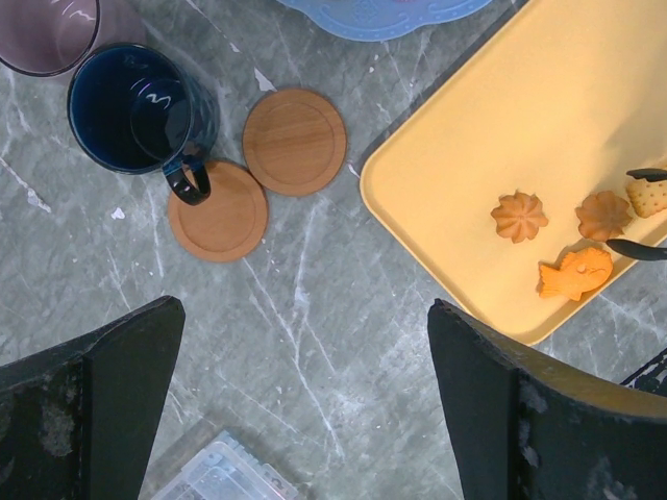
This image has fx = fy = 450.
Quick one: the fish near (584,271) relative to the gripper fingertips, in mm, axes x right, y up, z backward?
(229, 2, -229)
